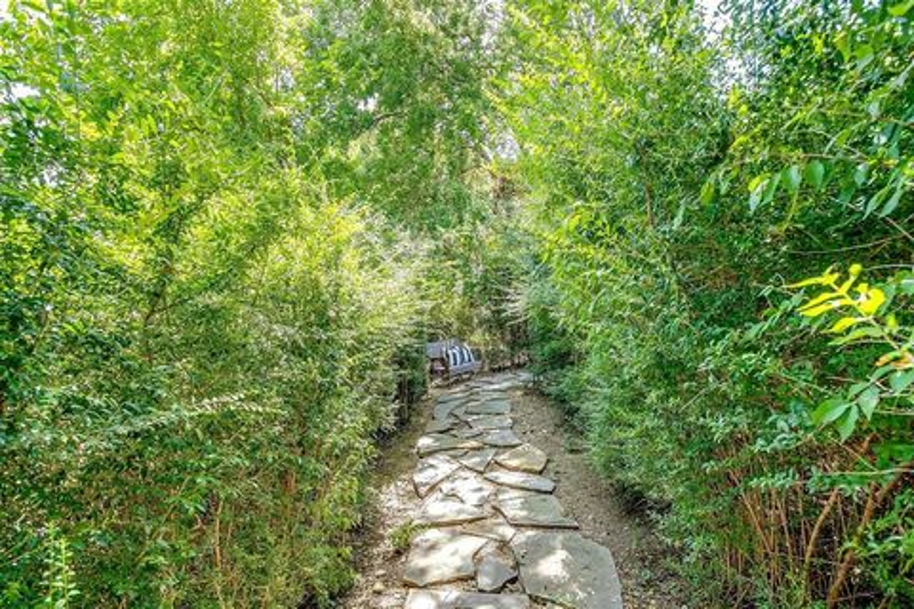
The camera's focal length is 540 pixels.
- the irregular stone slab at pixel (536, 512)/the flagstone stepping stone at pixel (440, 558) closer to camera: the flagstone stepping stone
